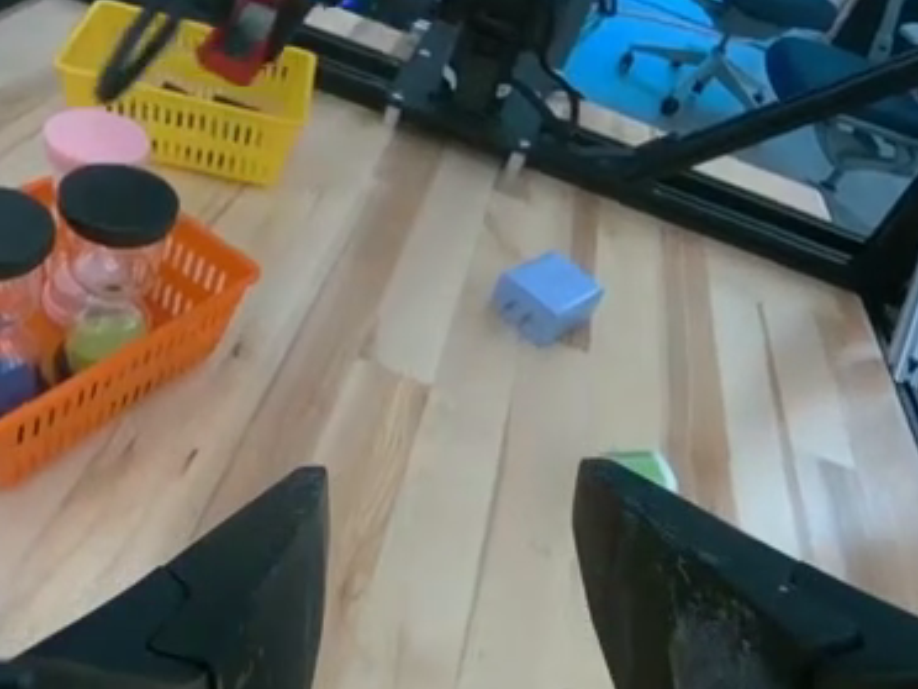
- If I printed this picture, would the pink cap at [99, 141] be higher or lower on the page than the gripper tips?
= higher
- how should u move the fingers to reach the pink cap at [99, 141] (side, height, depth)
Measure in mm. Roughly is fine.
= left 133, up 27 and forward 253
